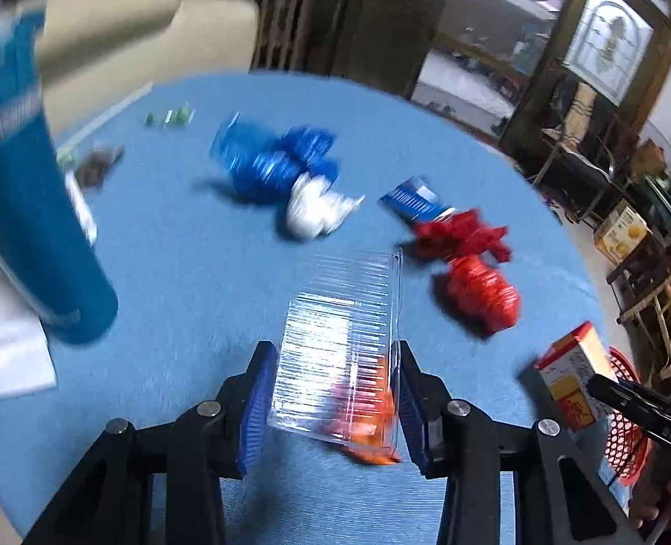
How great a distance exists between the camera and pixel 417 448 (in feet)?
0.236

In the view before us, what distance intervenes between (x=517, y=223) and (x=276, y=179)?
34.6 cm

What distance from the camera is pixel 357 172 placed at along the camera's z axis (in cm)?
37.5

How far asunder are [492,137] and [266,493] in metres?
3.000

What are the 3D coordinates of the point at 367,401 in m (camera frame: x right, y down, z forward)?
(0.012, 0.046, 0.106)

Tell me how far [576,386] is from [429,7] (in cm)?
234.2

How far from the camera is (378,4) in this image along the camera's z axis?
128.9 centimetres

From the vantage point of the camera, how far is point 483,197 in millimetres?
418

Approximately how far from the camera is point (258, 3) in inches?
53.37

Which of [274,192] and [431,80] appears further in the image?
[431,80]

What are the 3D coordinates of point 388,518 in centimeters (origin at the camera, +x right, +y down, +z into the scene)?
(3.5, 15.6, 15.1)

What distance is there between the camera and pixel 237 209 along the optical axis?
0.288 metres

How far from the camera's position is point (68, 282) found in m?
0.136

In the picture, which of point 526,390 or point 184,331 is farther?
point 526,390

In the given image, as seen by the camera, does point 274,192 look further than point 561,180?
No

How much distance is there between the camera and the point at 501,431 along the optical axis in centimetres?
6.8

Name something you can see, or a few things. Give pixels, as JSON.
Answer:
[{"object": "clear plastic tray", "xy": [340, 343]}]

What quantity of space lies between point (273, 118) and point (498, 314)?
0.398 m
